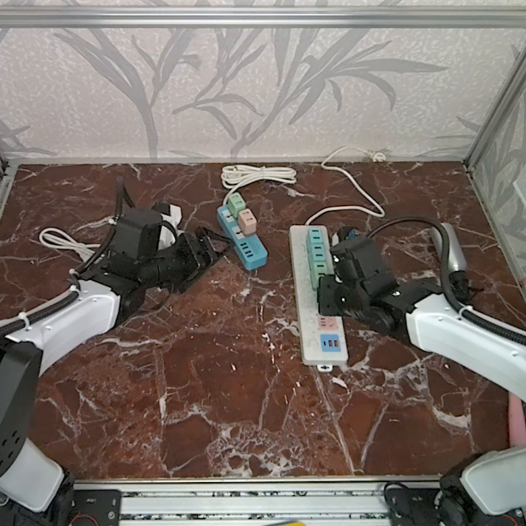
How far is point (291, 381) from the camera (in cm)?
89.9
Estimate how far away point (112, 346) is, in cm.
94.2
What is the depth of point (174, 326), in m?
0.97
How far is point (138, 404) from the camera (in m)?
0.87
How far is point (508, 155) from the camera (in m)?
1.17
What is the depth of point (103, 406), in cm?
87.0
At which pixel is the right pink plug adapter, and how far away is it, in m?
(247, 221), 1.036 m
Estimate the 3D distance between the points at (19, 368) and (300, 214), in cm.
79.8
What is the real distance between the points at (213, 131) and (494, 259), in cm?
69.4
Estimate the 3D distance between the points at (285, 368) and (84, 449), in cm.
37.2
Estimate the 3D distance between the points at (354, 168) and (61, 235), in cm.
71.8
